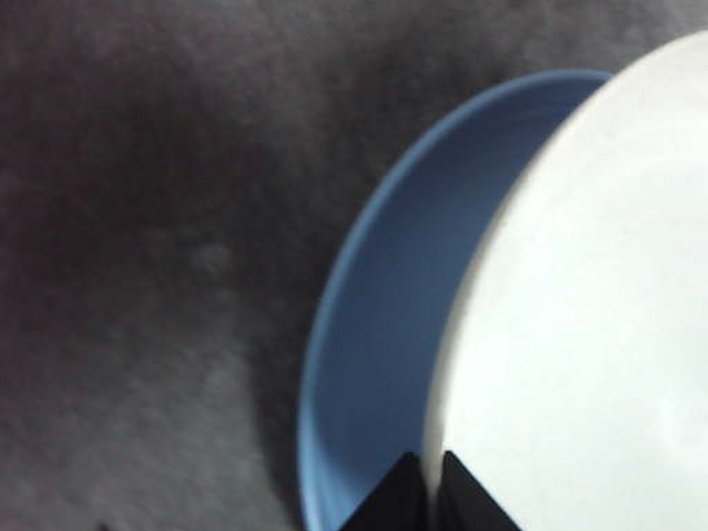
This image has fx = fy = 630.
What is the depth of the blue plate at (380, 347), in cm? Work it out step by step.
True size ≈ 13.9 cm
Edge pixels: (302, 504), (516, 81)
Size in pixels = √((516 - 302)² + (504 - 81)²) = 474 px
Depth = focal length · true size / size in pixels = 630 · 13.9 / 474 = 18.5 cm
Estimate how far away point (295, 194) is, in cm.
16.9
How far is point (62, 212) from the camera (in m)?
0.142
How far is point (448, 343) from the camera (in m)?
0.101
